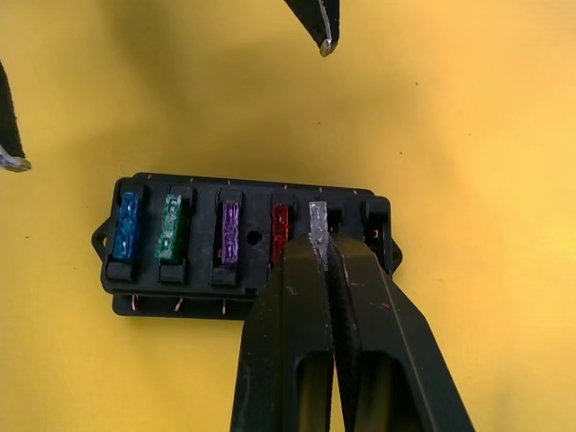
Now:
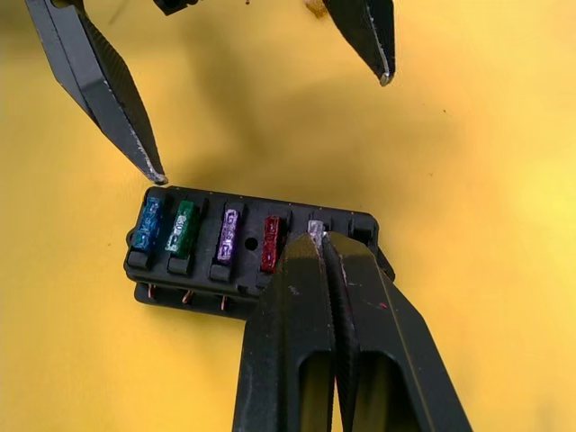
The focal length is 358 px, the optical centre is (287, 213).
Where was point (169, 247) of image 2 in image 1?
moved
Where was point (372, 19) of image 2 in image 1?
out of view
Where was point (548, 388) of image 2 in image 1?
[503, 369]
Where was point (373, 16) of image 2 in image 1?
out of view
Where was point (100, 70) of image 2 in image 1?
out of view
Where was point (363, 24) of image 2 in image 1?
out of view
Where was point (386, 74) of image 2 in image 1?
moved
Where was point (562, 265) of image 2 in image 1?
[520, 247]
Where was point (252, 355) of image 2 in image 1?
on the gripper
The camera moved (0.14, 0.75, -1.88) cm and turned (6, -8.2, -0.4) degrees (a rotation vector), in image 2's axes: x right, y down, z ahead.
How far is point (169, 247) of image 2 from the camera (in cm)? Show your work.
Match in image 1: it moved, so can't triangulate
Depth by eye ≈ 12.7 cm
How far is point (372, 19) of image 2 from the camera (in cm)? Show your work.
Match in image 1: out of view, so can't triangulate
Depth by eye ≈ 10.4 cm
